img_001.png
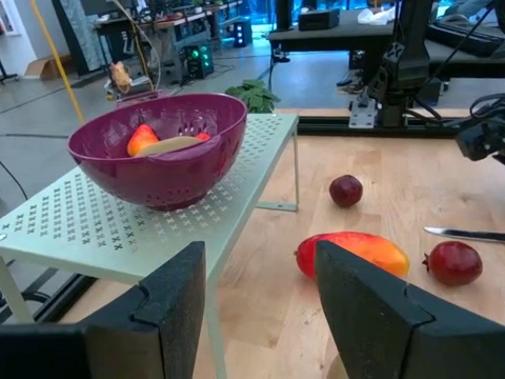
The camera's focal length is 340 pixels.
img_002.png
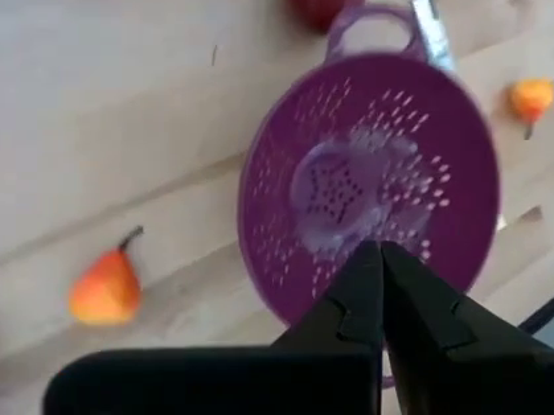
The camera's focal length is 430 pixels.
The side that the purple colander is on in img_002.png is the right.
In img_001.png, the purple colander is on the left.
